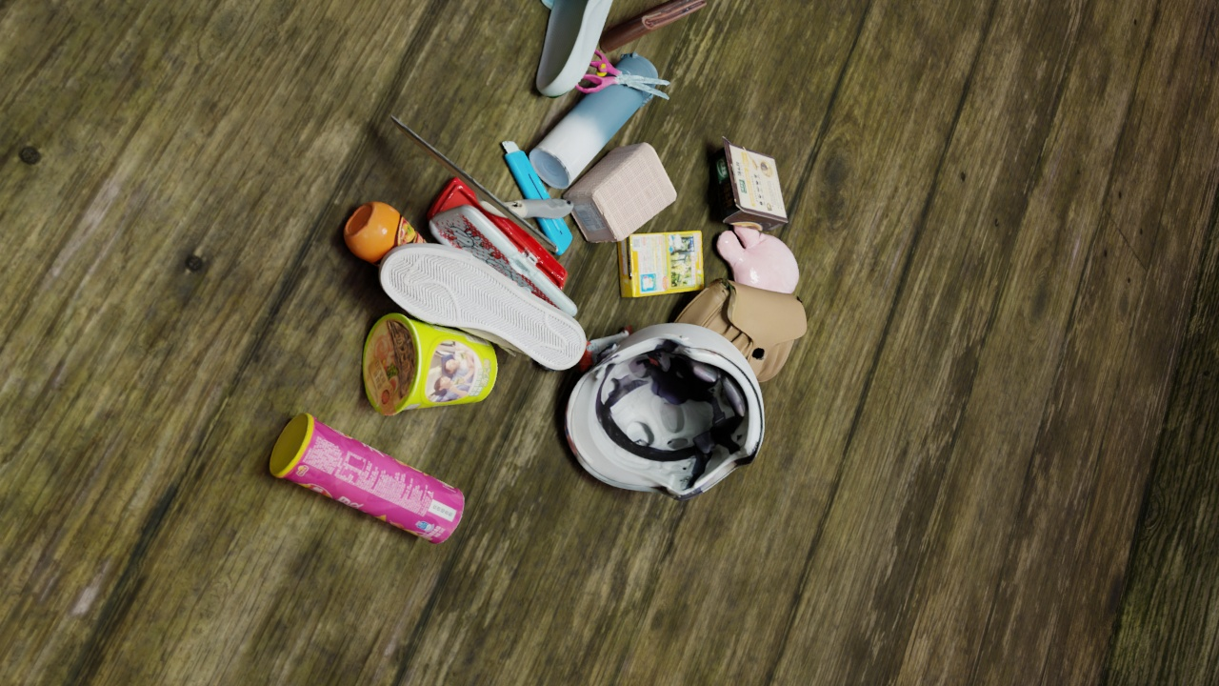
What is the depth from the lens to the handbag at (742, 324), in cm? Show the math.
Opposite edges: (695, 295), (787, 360)
True size parallel to the image plane ≈ 16.4 cm
Apparent size = √((787 − 695)² + (360 − 295)²) = 113 px
Focal length ≈ 870 px
Distance from the camera = focal length × true size / apparent size = 870 × 16.4 / 113 = 126.3 cm
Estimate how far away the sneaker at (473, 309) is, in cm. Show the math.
Opposite edges: (380, 263), (586, 342)
True size parallel to the image plane ≈ 24.8 cm
Apparent size = √((586 − 380)² + (342 − 263)²) = 221 px
Distance from the camera = focal length × true size / apparent size = 870 × 24.8 / 221 = 97.6 cm
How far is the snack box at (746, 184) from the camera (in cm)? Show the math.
Opposite edges: (726, 138), (743, 224)
True size parallel to the image plane ≈ 13.1 cm
Apparent size = √((743 − 726)² + (224 − 138)²) = 88 px
Distance from the camera = focal length × true size / apparent size = 870 × 13.1 / 88 = 129.5 cm
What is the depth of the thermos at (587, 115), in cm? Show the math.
Opposite edges: (650, 61), (540, 178)
True size parallel to the image plane ≈ 21.0 cm
Apparent size = √((650 − 540)² + (178 − 61)²) = 161 px
Distance from the camera = focal length × true size / apparent size = 870 × 21.0 / 161 = 113.5 cm
